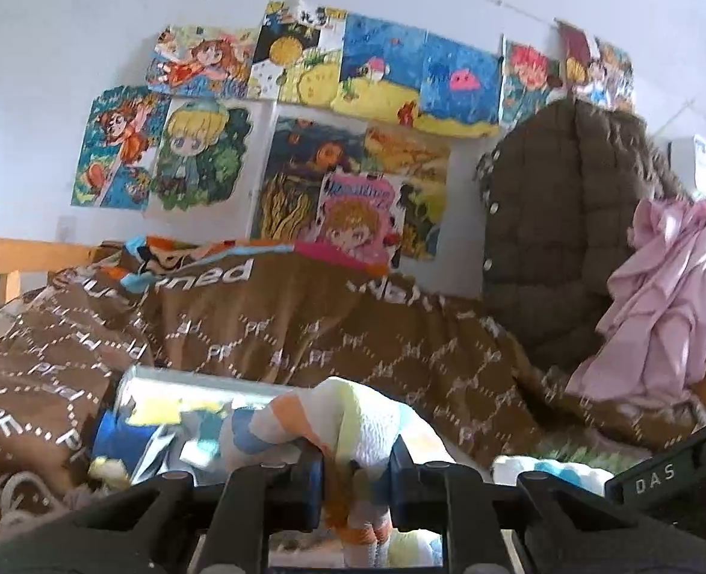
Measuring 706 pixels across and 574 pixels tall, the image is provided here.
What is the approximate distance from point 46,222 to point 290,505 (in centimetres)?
133.2

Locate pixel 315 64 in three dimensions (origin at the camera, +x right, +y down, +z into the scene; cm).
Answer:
(-10.8, -64.5, 118.5)

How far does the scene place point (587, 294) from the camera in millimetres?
777

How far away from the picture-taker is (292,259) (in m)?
0.81

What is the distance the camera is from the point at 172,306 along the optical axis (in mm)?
650

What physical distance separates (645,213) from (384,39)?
919 millimetres

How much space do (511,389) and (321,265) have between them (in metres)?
0.40

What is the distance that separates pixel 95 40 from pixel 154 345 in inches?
43.78

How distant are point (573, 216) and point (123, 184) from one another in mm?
1124

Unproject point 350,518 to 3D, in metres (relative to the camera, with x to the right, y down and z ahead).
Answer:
(-0.001, 0.066, 0.117)

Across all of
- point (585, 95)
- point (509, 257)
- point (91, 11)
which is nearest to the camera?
point (509, 257)

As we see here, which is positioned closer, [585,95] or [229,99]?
[229,99]

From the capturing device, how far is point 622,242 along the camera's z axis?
0.73m

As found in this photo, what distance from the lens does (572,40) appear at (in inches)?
51.89

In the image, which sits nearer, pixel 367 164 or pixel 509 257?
pixel 509 257

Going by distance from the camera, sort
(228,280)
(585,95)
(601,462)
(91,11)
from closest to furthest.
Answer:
(601,462) < (228,280) < (91,11) < (585,95)

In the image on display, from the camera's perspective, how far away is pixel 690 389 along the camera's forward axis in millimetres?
514

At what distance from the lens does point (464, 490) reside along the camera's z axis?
0.283 ft

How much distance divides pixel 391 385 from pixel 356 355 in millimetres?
72

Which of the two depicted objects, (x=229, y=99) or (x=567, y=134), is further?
(x=229, y=99)

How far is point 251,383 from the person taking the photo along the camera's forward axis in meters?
0.50

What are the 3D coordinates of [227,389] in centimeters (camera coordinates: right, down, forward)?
(-14.5, 11.6, 49.6)

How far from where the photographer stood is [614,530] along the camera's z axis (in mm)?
61
